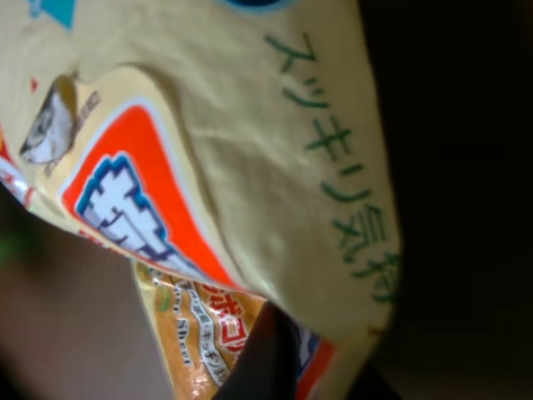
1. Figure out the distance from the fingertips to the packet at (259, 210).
about 0.043m
